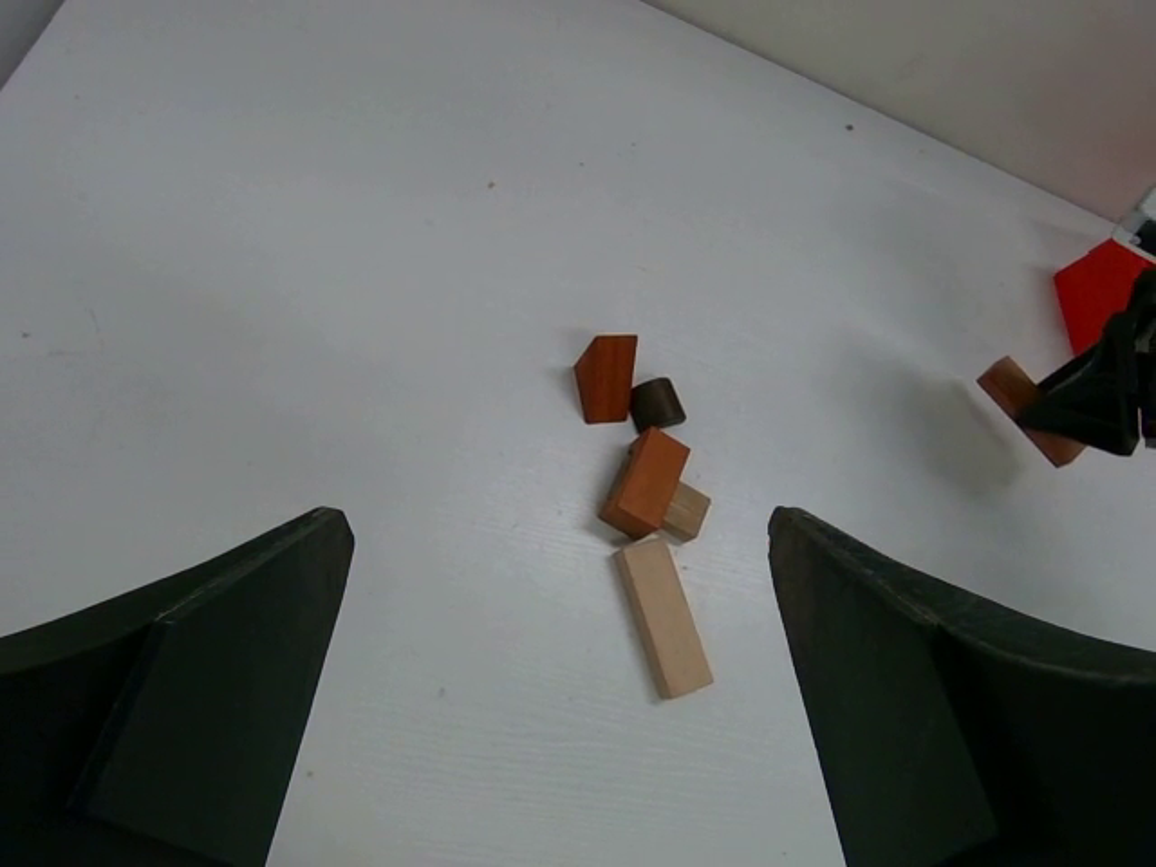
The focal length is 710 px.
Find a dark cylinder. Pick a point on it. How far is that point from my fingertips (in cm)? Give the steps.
Where the fingertips would meet: pixel (555, 521), depth ~ 14.9 cm
Dark cylinder: pixel (656, 407), depth ~ 45.5 cm
Forward = object depth - fingertip depth = 45.5 - 14.9 = 30.6 cm
Right of the fingertips ~ 5.3 cm
Down from the fingertips ~ -4.0 cm
Distance = sqrt(forward**2 + right**2 + down**2) = sqrt(30.6**2 + 5.3**2 + (-4.0)**2) = 31.3 cm
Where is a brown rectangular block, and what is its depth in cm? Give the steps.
Position in the image: (680, 669)
Edges: (637, 542), (687, 692)
Size in the image = sqrt((687 - 637)**2 + (692 - 542)**2) = 158 px
Real size ~ 8.8 cm
Distance from the camera = focal length * real size / size in the image = 710 * 8.8 / 158 = 39.5 cm
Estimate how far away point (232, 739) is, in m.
0.10
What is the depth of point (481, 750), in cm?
36.5
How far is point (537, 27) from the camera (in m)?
0.55
